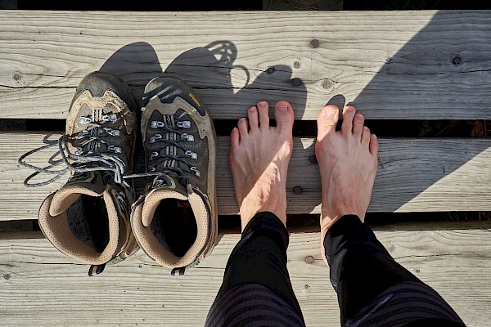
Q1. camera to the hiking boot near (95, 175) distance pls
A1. About 69.4 centimetres.

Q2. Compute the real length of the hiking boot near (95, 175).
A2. About 28.5 centimetres.

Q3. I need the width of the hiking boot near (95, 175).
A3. About 8.5 centimetres.

